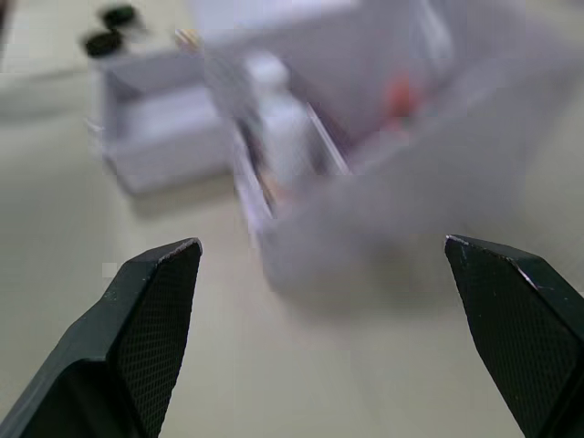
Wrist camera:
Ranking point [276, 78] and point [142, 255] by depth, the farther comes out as point [276, 78].
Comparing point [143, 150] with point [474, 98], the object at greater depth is point [143, 150].
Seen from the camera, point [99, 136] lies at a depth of 26.6 centimeters.
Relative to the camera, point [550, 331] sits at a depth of 6.1 centimeters.
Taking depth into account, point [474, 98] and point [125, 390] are 17.2 centimeters apart.
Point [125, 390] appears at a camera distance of 5.8 centimeters.
